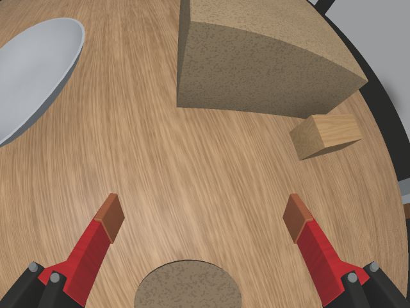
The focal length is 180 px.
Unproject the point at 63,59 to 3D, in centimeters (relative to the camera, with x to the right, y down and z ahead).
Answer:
(-16.6, -11.1, 14.6)

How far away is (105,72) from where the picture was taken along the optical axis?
160 mm

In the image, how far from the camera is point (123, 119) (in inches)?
5.80

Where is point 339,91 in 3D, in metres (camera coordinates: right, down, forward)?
(0.134, -0.062, 0.139)

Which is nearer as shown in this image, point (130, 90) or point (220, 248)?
point (220, 248)

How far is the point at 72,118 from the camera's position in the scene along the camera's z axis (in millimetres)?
137

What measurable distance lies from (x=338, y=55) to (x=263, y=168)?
12.7 centimetres

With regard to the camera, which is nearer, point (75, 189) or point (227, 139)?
point (75, 189)

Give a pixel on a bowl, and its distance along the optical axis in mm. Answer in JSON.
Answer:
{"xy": [36, 72], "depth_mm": 138}

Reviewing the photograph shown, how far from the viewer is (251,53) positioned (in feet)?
0.344

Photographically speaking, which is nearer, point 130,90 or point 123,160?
point 123,160

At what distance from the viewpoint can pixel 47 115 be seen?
5.16 inches

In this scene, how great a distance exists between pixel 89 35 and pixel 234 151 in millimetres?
245

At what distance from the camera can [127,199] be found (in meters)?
0.127

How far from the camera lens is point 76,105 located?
142 millimetres

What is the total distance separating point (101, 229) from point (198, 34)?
0.387 feet

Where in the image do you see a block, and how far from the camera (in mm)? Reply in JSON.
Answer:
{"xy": [324, 135], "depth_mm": 142}

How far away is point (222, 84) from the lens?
0.135m

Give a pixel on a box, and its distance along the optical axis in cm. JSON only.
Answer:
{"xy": [262, 59], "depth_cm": 10.9}

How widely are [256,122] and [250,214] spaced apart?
0.293ft
